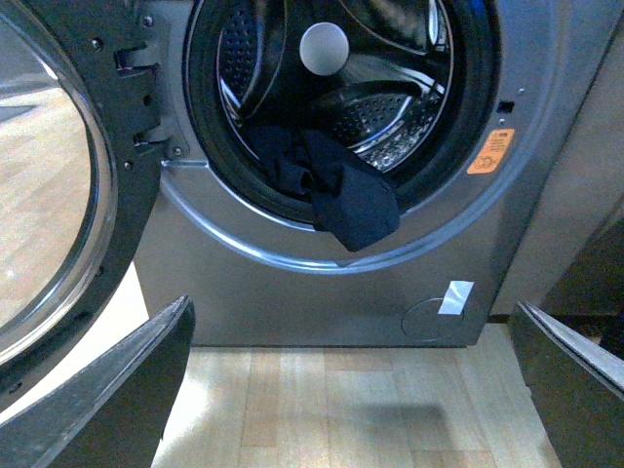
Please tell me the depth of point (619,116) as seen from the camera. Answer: approx. 46.1 centimetres
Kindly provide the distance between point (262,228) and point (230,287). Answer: approx. 12.4 centimetres
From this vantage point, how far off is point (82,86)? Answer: approx. 32.7 centimetres
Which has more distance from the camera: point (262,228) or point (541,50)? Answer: point (262,228)
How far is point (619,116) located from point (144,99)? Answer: approx. 55.4 centimetres
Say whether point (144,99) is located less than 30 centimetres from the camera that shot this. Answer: no
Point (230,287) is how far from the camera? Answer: approx. 62.9 centimetres
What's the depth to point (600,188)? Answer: approx. 52.2 centimetres
